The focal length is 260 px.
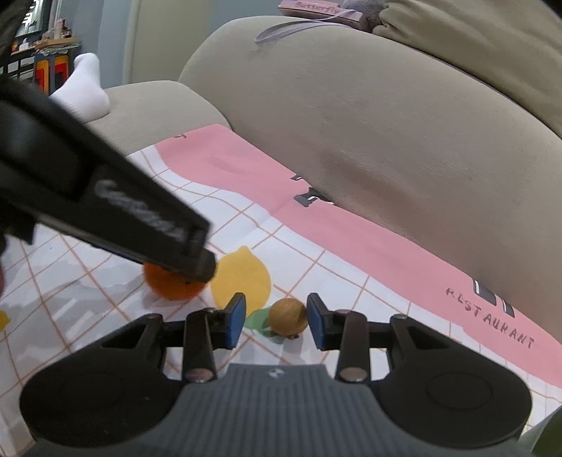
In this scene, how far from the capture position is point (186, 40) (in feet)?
3.653

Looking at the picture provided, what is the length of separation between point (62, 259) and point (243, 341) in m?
0.181

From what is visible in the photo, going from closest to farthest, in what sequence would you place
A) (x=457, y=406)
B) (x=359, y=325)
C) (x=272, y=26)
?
1. (x=457, y=406)
2. (x=359, y=325)
3. (x=272, y=26)

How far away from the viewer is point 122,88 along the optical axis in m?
0.371

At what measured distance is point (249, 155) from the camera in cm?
37.1

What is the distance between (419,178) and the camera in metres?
0.301

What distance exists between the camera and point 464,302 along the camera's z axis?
23.1 centimetres

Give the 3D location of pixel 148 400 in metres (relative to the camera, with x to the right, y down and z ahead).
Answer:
(-0.028, 0.036, 0.044)

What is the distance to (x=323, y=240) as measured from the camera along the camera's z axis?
0.842 ft

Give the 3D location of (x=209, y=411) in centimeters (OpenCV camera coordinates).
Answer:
(-1.4, 3.5, 4.3)

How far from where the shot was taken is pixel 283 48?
360 mm

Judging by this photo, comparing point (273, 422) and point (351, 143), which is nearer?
point (273, 422)

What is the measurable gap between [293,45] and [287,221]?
12.44 inches

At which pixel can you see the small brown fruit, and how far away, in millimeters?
(288, 315), 150 millimeters

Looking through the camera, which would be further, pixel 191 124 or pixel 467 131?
pixel 191 124

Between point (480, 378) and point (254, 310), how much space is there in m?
0.152

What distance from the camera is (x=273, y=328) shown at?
0.517 feet

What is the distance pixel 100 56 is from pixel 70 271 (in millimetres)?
1746
